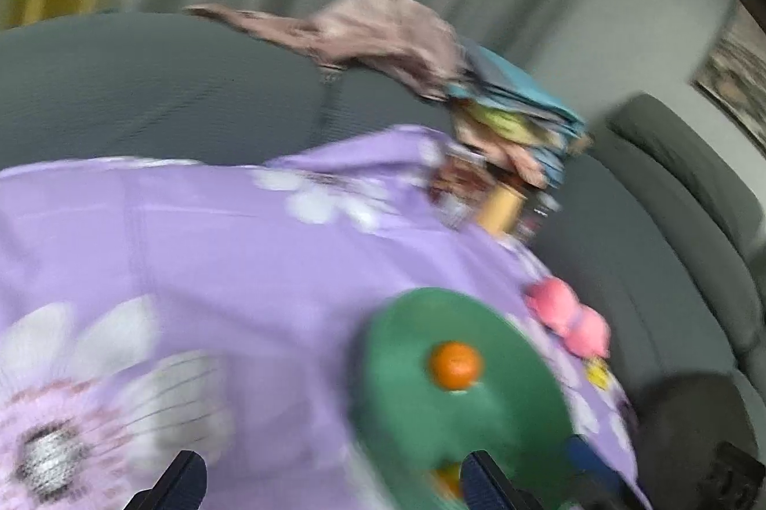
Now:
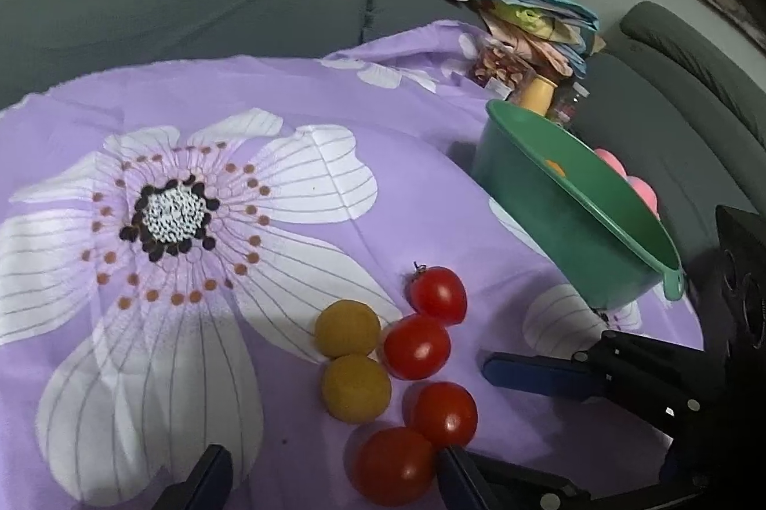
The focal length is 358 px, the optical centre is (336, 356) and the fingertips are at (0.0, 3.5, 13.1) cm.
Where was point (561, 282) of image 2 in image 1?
out of view
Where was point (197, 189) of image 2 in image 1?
[71, 434]
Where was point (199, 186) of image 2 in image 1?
[73, 431]
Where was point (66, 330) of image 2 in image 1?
out of view
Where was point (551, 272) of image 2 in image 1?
out of view
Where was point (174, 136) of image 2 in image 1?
[60, 344]
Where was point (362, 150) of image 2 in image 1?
[235, 371]
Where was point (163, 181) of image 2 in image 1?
[44, 423]
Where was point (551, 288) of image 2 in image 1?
out of view
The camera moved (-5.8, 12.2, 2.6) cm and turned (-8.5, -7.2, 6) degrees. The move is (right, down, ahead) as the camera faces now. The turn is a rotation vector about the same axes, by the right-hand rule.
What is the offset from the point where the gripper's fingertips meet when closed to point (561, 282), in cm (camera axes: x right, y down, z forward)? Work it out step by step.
Match in image 1: out of view, so can't triangulate
Depth by eye ≈ 17.5 cm
Right of the camera ≈ 13.1 cm
Down from the camera ≈ -4.3 cm
Offset = (right, down, depth) - fingertips = (13.1, -4.3, 17.5) - (0.0, 3.5, 13.1) = (13.1, -7.8, 4.4) cm
If I closed now, would that point be between the fingertips? no
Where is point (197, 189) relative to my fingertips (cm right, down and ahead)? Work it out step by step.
Match in image 1: (71, 434)
Lens distortion: too large to triangulate
Depth by eye ≈ 16.2 cm
Right of the camera ≈ -7.2 cm
Down from the camera ≈ -8.7 cm
Offset = (right, down, depth) - fingertips = (-7.2, -8.7, 16.2) - (0.0, 3.5, 13.1) = (-7.2, -12.2, 3.1) cm
If I closed now, would that point be between the fingertips? no
